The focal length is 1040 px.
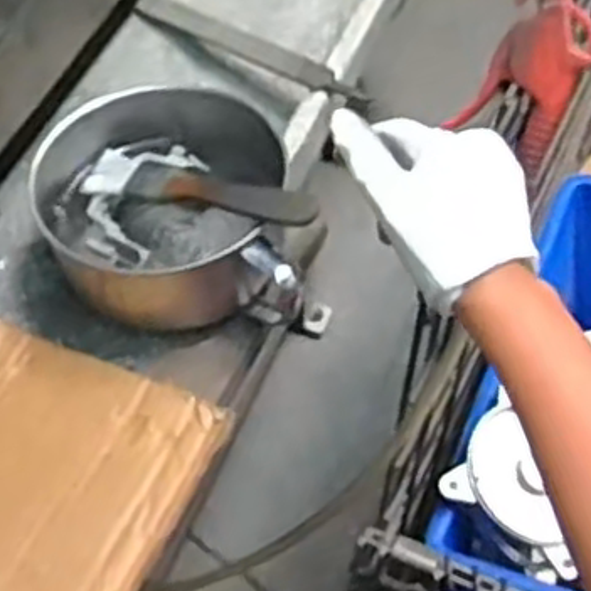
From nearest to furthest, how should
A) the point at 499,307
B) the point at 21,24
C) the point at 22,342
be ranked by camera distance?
the point at 499,307, the point at 22,342, the point at 21,24

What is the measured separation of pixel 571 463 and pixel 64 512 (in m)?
0.263

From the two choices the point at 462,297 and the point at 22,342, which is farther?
the point at 22,342

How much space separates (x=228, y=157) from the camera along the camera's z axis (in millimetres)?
653

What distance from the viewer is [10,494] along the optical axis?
1.821ft

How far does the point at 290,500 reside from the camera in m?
1.441

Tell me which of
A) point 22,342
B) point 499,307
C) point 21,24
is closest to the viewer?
point 499,307

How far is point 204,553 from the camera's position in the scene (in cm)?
138.7

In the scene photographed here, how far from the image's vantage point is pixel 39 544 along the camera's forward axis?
1.769 feet

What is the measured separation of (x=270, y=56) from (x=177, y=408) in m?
0.358

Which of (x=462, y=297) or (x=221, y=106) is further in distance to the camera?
(x=221, y=106)

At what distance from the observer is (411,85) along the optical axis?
8.221ft

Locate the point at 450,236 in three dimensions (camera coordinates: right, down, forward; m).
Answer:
(0.081, -0.031, 0.544)

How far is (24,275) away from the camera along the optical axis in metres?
0.661

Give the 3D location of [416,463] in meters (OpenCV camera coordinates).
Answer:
(0.109, 0.151, 0.925)

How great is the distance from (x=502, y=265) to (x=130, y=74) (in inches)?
17.90

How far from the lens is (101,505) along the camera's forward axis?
55.3 centimetres

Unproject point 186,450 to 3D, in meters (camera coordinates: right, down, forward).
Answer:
(-0.060, 0.085, 0.568)

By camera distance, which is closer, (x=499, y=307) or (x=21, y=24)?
(x=499, y=307)

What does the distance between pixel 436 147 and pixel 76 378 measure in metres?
0.244

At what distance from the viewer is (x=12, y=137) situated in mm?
754

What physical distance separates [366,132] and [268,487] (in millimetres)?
1023

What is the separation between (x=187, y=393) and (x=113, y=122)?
0.186 metres
